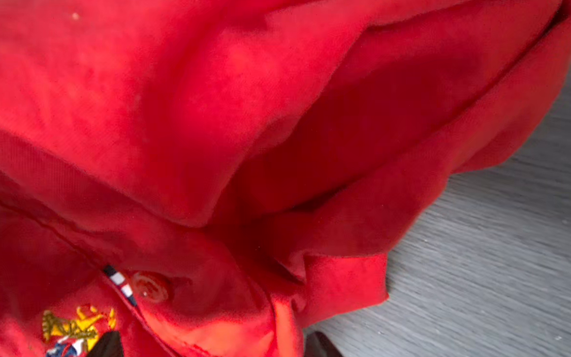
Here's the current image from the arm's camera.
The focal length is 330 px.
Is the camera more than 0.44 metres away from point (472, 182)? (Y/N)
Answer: N
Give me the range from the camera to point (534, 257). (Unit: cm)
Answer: 17.0 centimetres
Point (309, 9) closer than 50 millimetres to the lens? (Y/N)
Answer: N
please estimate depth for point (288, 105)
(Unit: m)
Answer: 0.089 metres
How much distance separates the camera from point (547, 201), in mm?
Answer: 169 millimetres
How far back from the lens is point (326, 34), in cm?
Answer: 8.8 centimetres
